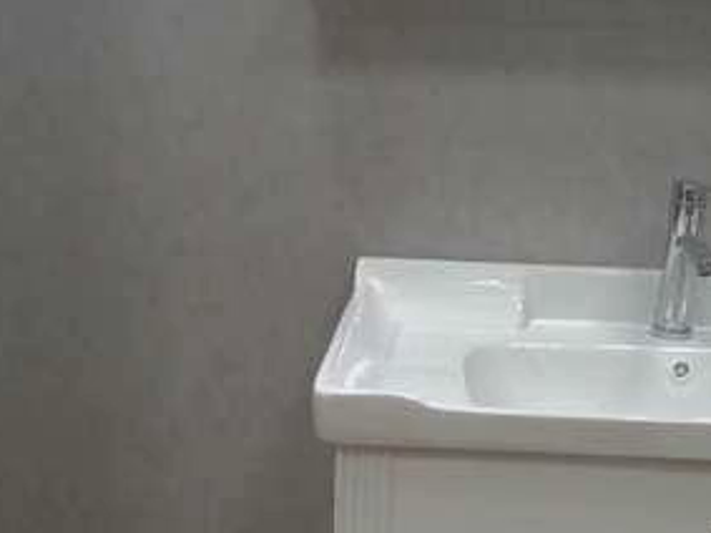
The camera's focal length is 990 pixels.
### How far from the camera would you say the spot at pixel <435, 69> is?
It's 1.205 m away.

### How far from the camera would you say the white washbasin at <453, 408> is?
It's 0.805 m away.

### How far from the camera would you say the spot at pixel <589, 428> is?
It's 0.796 m away.

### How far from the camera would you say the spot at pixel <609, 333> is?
It's 1.184 m away.

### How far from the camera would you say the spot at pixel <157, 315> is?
It's 1.294 m away.

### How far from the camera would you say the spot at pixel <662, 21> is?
It's 1.170 m away.

